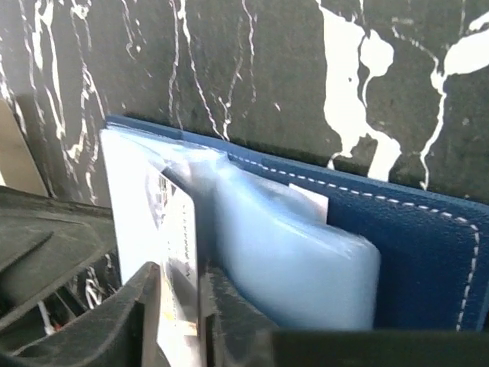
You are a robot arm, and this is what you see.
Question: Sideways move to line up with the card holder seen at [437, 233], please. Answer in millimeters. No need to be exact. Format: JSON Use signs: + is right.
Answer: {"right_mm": 55}

